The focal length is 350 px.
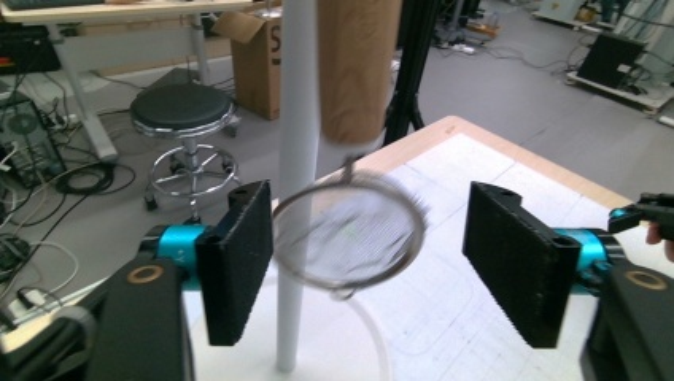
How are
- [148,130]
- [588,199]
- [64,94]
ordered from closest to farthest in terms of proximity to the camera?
[588,199] → [148,130] → [64,94]

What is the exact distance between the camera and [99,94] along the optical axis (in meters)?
2.064

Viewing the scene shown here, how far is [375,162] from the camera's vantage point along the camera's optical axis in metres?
0.639

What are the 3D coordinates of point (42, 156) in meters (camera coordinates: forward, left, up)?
(1.402, 1.210, 0.141)

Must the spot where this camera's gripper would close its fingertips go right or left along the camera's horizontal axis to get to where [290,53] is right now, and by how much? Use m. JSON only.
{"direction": "left", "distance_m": 0.028}

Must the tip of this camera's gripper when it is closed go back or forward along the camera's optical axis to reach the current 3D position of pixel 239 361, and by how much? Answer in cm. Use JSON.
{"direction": "forward", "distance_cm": 21.6}

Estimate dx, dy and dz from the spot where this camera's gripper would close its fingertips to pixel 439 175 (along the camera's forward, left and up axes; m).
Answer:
(0.507, -0.174, 0.035)

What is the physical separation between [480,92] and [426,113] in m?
0.673

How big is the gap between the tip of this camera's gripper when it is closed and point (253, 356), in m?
0.284

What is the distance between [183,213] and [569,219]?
1294 mm

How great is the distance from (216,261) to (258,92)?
78.68 inches

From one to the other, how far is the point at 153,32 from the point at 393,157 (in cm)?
165.3

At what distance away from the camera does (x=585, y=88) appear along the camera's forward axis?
298.8 centimetres

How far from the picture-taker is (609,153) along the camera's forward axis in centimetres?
215.5

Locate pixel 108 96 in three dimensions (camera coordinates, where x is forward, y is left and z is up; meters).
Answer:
(2.066, 1.379, 0.573)

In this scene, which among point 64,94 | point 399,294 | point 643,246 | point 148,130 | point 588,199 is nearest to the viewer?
point 399,294

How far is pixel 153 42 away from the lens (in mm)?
1744

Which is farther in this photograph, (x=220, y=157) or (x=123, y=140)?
(x=123, y=140)

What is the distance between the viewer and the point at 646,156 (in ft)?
7.118

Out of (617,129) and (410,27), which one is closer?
(410,27)

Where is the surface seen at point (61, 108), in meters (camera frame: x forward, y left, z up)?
(1.822, 1.471, 0.438)

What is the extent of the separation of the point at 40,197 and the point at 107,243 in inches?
16.30

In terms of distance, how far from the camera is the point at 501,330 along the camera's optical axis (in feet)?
1.311

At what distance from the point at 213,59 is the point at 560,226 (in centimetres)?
257.3

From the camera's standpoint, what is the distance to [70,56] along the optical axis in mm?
1559

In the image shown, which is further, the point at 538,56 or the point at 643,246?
the point at 538,56

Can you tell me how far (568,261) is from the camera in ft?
0.233
